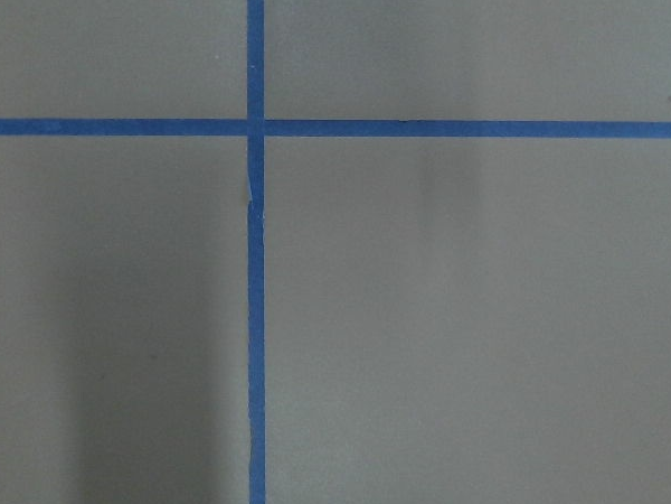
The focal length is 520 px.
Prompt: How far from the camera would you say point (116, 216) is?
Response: 31.2 centimetres

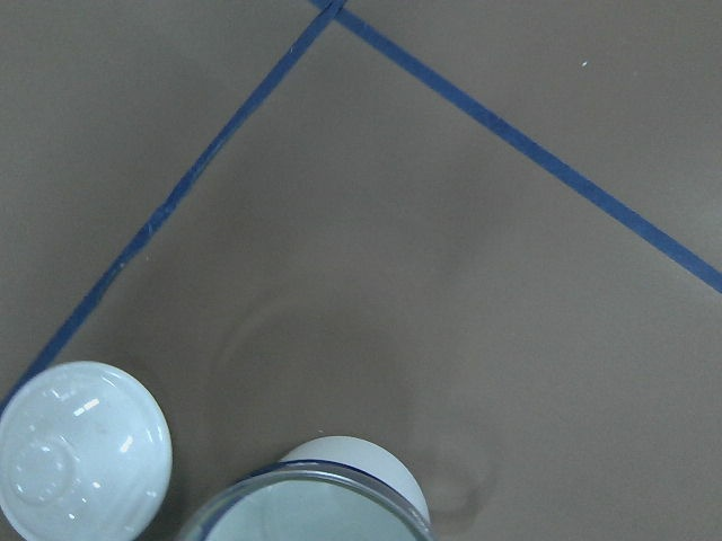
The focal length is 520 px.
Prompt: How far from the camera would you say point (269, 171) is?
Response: 32.4 centimetres

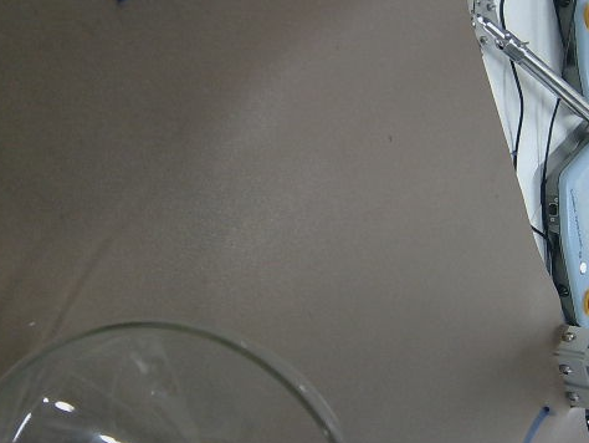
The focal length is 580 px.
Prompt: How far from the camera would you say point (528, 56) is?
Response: 59.5 centimetres

